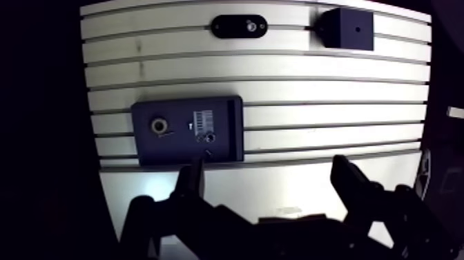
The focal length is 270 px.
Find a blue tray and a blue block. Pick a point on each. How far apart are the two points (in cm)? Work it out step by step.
Blue tray: pixel (239, 131), depth ~ 50.3 cm
Blue block: pixel (341, 39), depth ~ 40.9 cm
Difference in the image plane ~ 23.9 cm
Depth difference = 50.3 - 40.9 = 9.4 cm
Total distance = sqrt(difference in the image plane**2 + depth difference**2) = sqrt(23.9**2 + 9.4**2) = 25.7 cm
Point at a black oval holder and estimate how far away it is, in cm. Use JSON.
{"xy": [228, 25], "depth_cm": 45.4}
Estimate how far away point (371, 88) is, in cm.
51.0
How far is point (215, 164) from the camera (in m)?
0.544
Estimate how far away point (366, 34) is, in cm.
40.6
